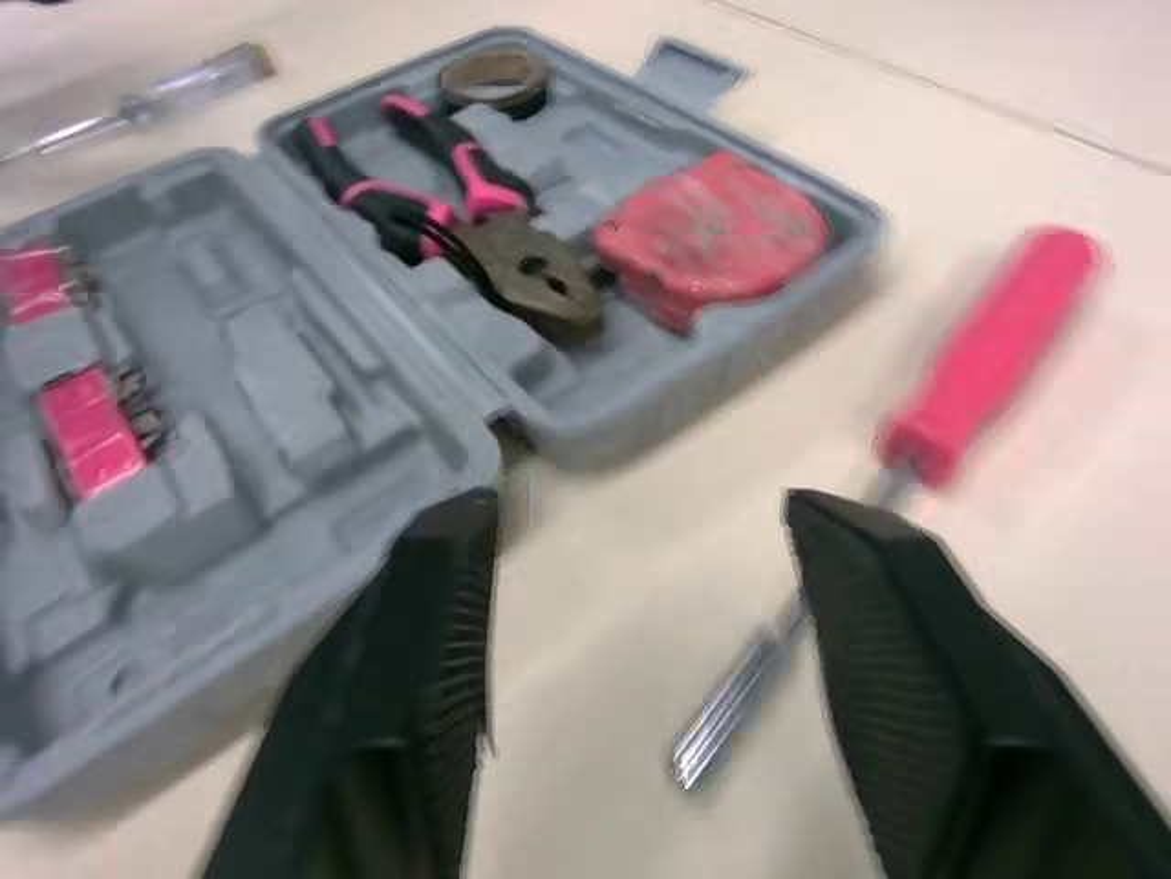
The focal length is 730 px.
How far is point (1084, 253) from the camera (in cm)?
18.9
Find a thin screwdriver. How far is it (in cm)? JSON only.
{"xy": [1031, 301], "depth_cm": 17.7}
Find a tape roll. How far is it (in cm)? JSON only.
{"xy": [505, 81], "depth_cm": 28.8}
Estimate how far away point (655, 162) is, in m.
0.245
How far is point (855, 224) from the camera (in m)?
0.203
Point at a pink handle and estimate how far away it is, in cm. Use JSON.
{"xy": [994, 352], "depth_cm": 17.0}
